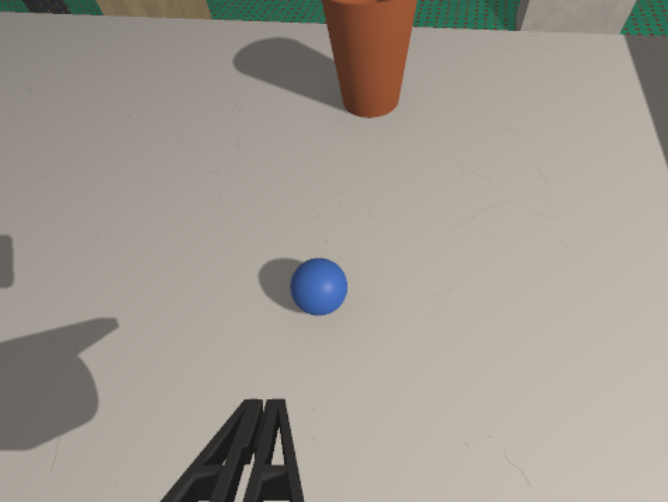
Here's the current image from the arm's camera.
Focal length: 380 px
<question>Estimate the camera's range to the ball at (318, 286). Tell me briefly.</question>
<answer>About 24.3 cm.</answer>
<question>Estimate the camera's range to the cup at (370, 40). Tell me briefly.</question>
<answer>About 32.2 cm.</answer>
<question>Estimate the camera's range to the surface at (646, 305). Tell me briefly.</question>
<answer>About 25.4 cm.</answer>
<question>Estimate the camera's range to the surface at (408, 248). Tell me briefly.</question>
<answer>About 29.8 cm.</answer>
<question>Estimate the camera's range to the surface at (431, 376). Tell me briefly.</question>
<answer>About 24.1 cm.</answer>
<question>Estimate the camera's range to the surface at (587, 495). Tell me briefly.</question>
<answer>About 19.8 cm.</answer>
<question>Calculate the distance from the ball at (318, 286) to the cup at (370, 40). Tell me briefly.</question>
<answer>Best guess: 22.1 cm.</answer>
